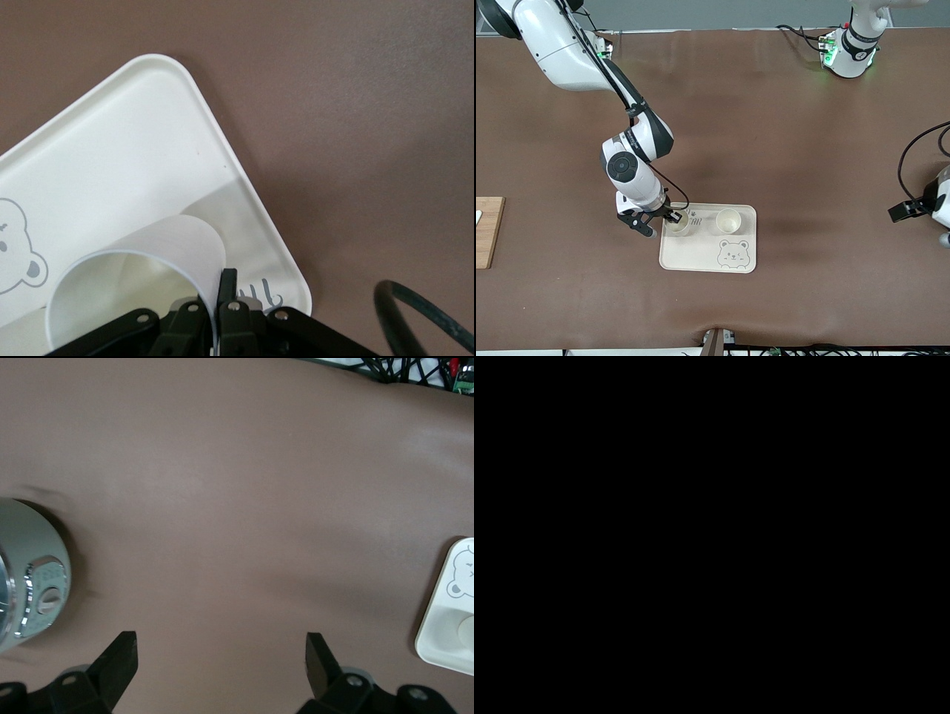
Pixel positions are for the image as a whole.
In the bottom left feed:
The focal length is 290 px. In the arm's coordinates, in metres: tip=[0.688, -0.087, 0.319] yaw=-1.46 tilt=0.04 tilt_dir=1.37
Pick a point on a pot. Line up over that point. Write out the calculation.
Pot: pixel (26, 577)
Going straight down, the gripper lands at: (241, 561)
Error right in the image ≈ -0.290 m
Error up in the image ≈ -0.001 m
Image right, in the arm's axes = (cos(yaw), sin(yaw)) = (cos(-1.46), sin(-1.46)) = (0.111, -0.994)
Image up, in the arm's axes = (-sin(yaw), cos(yaw)) = (0.994, 0.111)
Move = error right × image right + error up × image up = -0.290 × (0.111, -0.994) + (-0.001) × (0.994, 0.111) = (-0.033, 0.288) m
Target = tip + move = (0.688, -0.087) + (-0.033, 0.288) = (0.655, 0.201) m
Distance to move = √((-0.033)² + 0.288²) = 0.290 m
Lined up before moving (within 0.02 m)? 0.290 ≥ 0.02, so no
